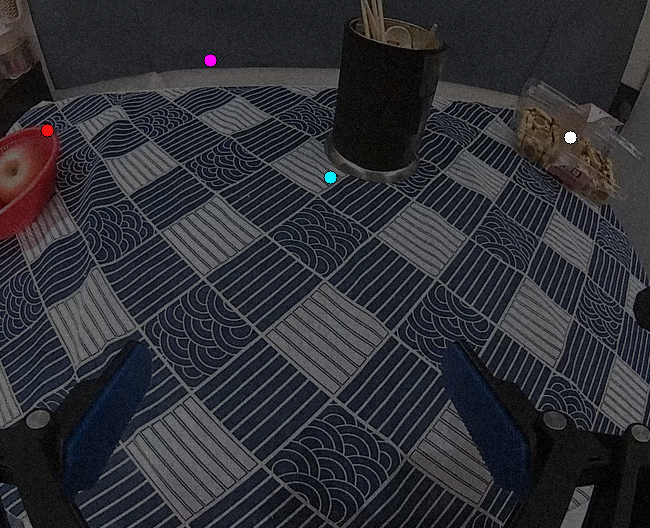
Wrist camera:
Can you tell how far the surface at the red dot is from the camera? ~13.1in
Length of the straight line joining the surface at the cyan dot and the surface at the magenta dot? ~13.3in
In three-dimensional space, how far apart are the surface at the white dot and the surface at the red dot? ~30.4in
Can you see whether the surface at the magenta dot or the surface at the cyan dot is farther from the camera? the surface at the magenta dot
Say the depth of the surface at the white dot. ~18.6in
